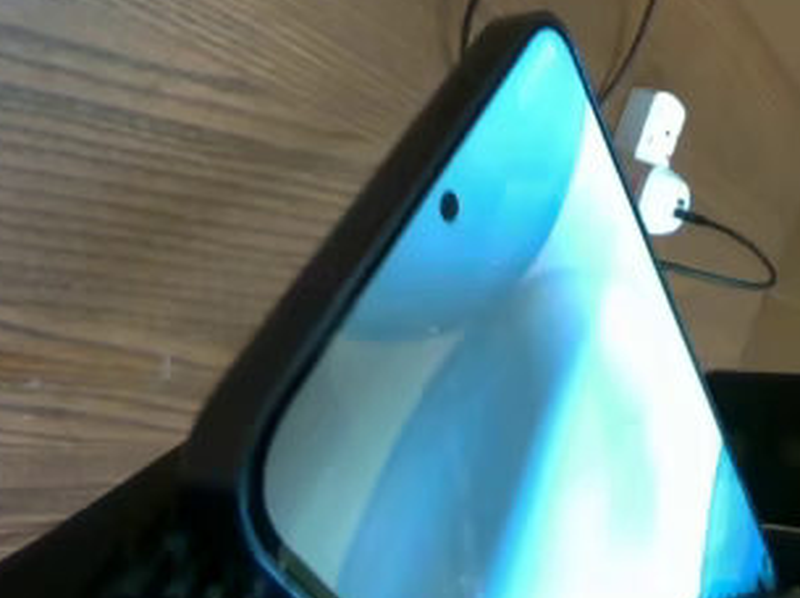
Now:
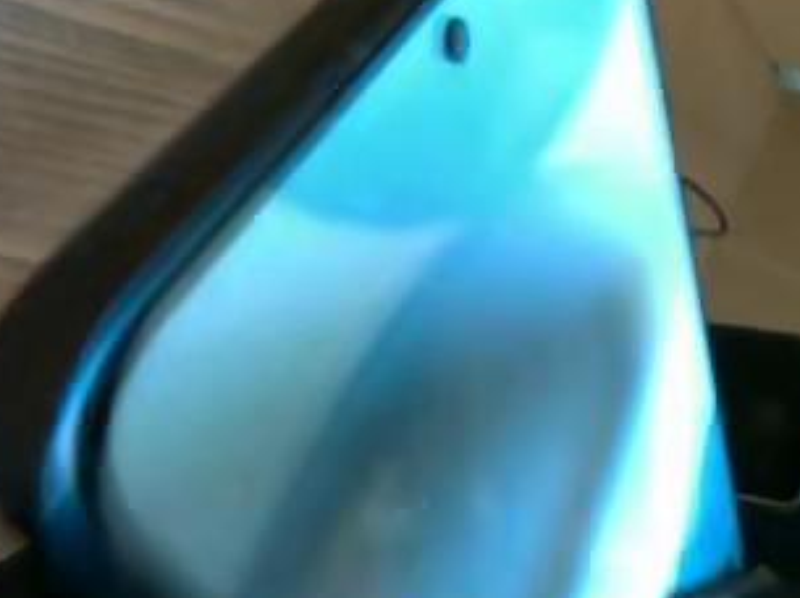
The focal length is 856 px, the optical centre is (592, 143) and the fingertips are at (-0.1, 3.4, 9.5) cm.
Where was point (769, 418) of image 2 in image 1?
[796, 454]
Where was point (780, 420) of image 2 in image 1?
out of view
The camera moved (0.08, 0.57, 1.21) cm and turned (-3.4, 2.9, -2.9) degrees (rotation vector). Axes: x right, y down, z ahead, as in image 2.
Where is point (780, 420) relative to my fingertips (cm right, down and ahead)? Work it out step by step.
Match in image 1: out of view, so can't triangulate
Estimated depth ≈ 21.5 cm
Right of the camera = (x - centre x) * depth / focal length = (780 - 592) * 21.5 / 856 = 4.7 cm
Down from the camera = (y - centre y) * depth / focal length = (420 - 143) * 21.5 / 856 = 7.0 cm
From the fingertips = (right, down, depth) - fingertips = (4.7, 7.0, 21.5) - (-0.1, 3.4, 9.5) = (4.8, 3.6, 12.0) cm
Between the fingers? no
